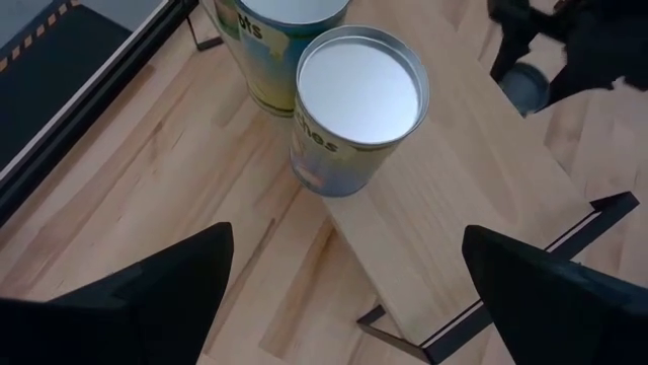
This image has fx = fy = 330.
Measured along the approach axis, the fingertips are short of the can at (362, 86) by 7.4 centimetres.
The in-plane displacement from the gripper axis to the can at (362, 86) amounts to 0.8 centimetres right and 4.6 centimetres up.
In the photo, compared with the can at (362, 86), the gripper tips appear lower.
